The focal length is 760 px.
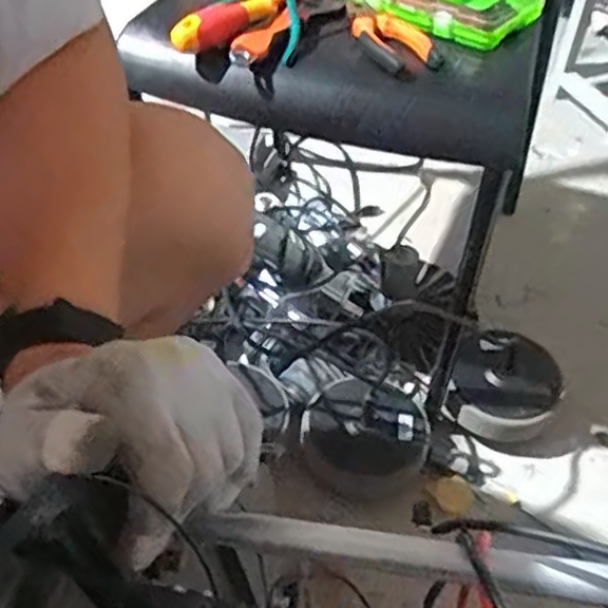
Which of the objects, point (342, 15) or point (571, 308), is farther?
point (571, 308)

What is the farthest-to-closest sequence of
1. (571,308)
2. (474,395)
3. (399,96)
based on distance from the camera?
(571,308), (474,395), (399,96)

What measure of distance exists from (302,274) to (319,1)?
12.81 inches

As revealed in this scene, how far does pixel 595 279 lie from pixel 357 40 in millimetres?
640

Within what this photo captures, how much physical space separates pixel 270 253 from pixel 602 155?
0.787 meters

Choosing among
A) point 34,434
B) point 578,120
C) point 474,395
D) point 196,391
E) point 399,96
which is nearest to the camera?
point 34,434

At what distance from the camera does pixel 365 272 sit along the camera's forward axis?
3.703 ft

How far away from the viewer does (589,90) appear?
141.5 cm

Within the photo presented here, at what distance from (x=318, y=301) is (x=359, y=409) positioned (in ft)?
0.640

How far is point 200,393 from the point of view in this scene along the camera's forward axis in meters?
0.306

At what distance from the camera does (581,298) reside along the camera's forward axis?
3.861 ft

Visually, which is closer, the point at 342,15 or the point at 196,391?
the point at 196,391

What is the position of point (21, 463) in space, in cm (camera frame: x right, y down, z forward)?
(-10.4, 5.9, 27.4)

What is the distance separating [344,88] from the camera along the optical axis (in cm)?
71.9

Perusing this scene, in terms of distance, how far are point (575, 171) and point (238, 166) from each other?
3.276 ft

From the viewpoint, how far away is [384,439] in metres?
0.866

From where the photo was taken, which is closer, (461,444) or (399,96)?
(399,96)

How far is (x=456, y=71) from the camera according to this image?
717mm

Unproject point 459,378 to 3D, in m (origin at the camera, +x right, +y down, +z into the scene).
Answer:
(0.192, 0.092, 0.945)

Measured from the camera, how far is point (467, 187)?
1.307m

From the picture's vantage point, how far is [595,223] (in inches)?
48.72

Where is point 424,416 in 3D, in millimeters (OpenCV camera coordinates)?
(142, 133, 897)

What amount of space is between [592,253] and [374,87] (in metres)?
0.645
